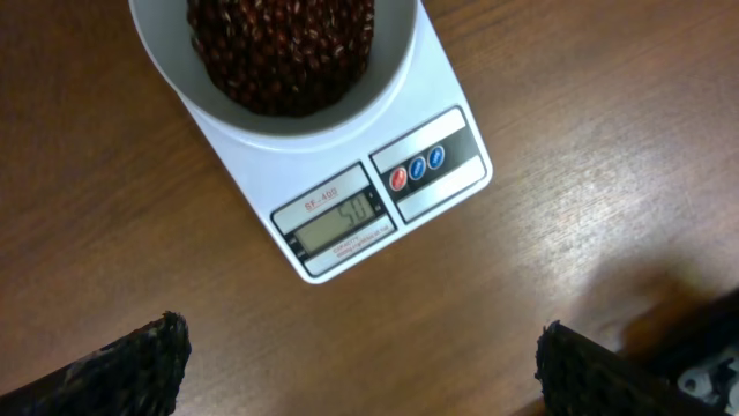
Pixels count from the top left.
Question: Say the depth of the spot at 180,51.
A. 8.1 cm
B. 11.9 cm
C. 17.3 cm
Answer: C

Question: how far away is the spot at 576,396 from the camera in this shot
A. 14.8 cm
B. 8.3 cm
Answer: B

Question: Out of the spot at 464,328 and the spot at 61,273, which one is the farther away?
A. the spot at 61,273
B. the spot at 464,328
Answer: B

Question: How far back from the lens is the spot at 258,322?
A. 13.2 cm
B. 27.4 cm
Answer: B

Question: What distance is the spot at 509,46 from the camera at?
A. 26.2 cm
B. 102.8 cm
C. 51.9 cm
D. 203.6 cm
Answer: A

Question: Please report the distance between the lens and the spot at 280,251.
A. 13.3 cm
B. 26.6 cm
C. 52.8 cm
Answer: B

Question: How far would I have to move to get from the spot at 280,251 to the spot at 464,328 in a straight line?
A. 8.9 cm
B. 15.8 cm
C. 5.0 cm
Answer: B

